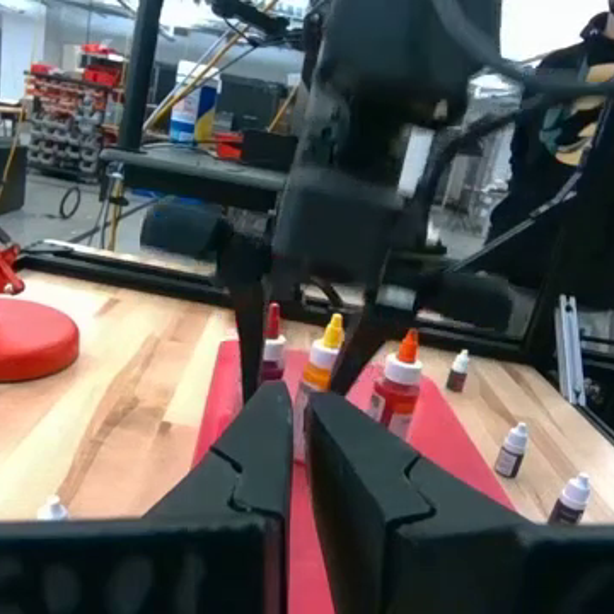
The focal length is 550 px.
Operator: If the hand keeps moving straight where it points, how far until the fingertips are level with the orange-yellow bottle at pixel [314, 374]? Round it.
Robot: ~11 in.
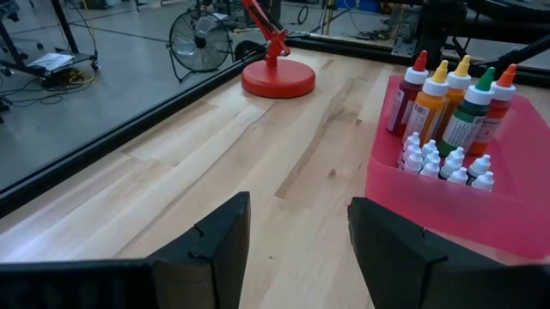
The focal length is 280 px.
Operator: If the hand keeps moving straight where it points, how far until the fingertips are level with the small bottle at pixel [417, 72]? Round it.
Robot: ~12 in.
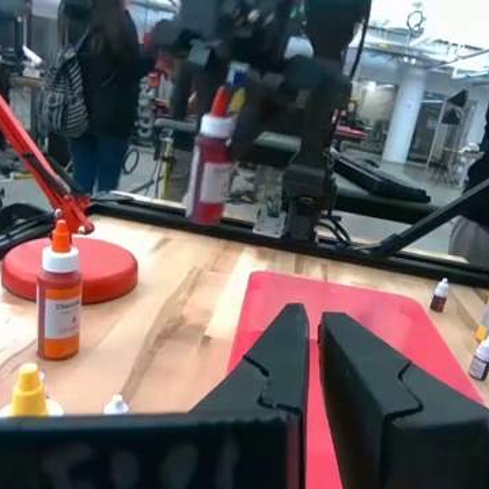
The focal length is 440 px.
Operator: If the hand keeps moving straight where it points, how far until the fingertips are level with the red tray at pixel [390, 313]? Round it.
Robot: ~13 in.
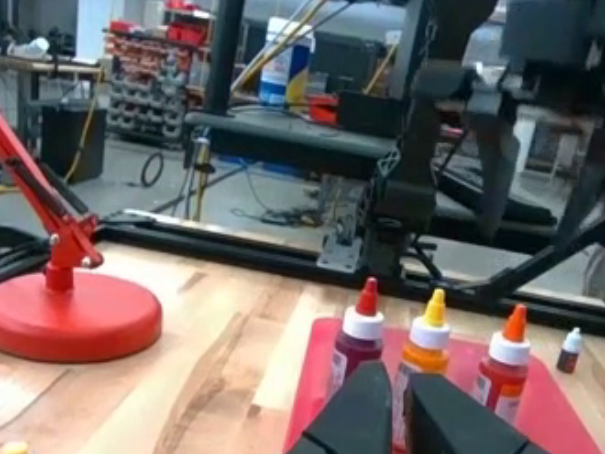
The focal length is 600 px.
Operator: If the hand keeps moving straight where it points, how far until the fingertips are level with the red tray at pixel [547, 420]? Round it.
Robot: ~12 in.
